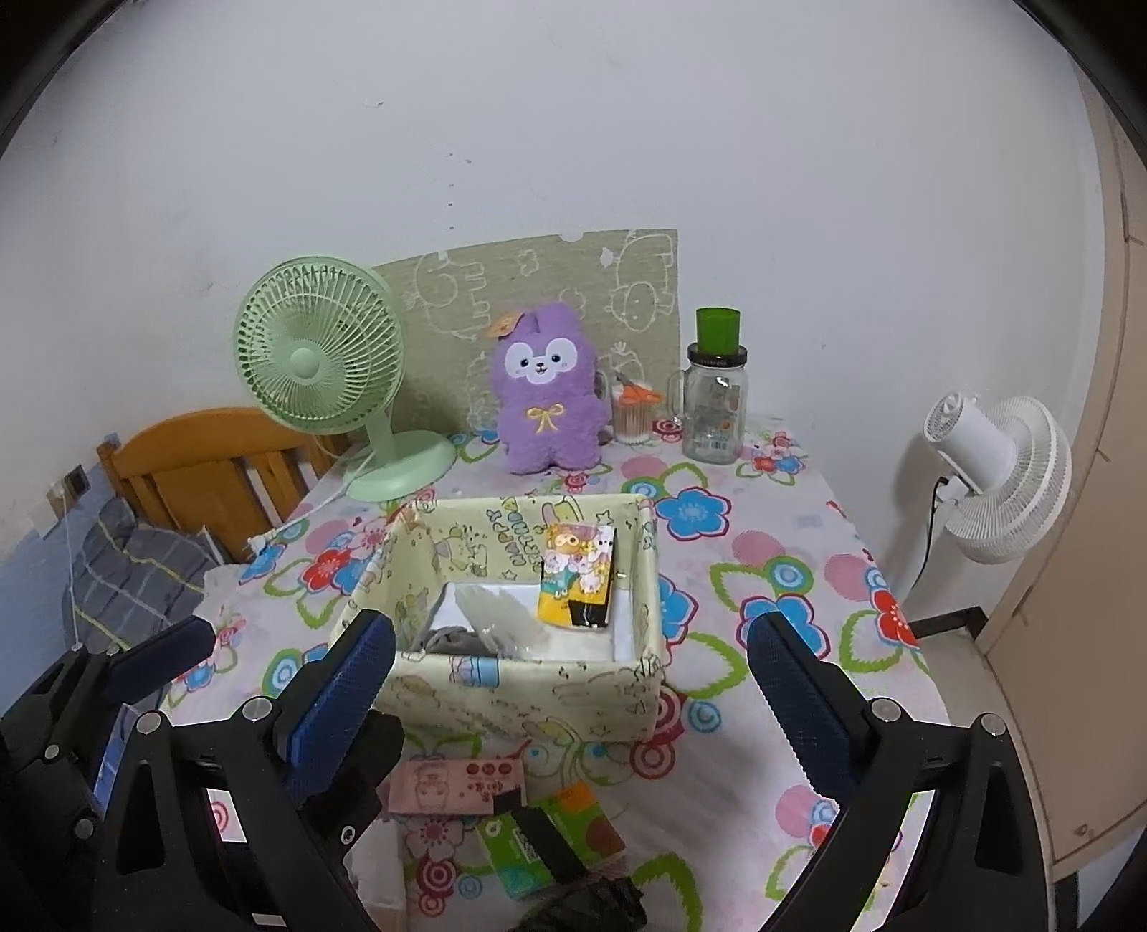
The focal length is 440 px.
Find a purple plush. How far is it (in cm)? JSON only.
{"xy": [543, 367], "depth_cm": 52.9}
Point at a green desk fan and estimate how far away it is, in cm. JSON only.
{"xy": [316, 325], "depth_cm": 37.9}
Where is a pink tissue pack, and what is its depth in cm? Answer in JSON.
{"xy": [424, 788], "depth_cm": 23.0}
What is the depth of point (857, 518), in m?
0.734
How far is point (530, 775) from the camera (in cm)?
24.7
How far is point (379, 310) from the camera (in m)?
0.402
